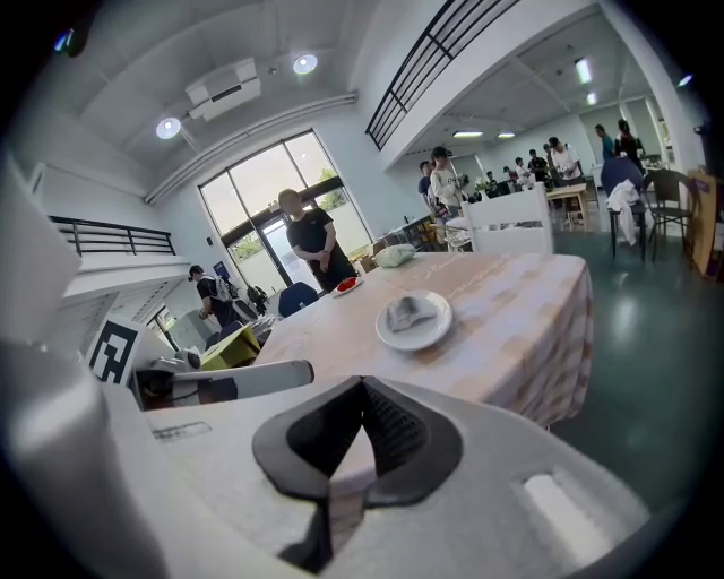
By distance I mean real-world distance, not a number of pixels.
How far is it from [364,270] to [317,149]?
11.335 feet

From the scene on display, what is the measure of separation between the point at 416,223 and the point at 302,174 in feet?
10.098

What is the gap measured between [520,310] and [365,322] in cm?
26.8

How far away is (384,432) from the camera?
77 millimetres

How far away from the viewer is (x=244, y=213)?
139.05 inches

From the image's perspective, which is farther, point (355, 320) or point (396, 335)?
point (355, 320)

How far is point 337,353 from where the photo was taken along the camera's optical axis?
0.292 meters

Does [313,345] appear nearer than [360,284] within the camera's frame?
Yes

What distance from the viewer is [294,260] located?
13.202 feet

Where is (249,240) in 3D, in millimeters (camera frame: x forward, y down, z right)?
(3705, -1200, -2826)

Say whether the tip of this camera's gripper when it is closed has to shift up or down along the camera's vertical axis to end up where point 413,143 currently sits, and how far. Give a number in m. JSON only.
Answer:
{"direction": "up", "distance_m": 3.175}

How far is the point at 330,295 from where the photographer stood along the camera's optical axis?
70.5cm

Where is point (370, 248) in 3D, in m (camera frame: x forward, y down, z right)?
(3.795, -0.914, 0.159)

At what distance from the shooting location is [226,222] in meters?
3.461

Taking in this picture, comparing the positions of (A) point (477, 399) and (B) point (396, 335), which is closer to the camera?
(A) point (477, 399)

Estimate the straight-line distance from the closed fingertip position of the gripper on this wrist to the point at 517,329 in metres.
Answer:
0.187

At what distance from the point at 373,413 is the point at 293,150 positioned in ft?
17.383

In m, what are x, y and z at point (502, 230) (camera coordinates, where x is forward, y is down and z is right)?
(0.515, -0.218, 0.518)

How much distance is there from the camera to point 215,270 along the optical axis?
11.175ft

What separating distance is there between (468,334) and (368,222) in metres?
4.275

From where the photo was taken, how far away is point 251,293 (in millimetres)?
3510

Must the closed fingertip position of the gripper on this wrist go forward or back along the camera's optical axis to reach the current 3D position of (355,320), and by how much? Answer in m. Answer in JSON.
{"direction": "forward", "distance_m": 0.276}

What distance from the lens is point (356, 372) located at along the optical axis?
0.225m

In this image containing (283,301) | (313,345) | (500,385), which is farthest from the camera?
(283,301)

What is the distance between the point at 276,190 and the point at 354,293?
4.429m

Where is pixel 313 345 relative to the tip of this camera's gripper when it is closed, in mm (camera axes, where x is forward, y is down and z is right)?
(253, 73, -102)

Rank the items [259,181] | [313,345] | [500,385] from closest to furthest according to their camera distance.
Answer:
[500,385], [313,345], [259,181]
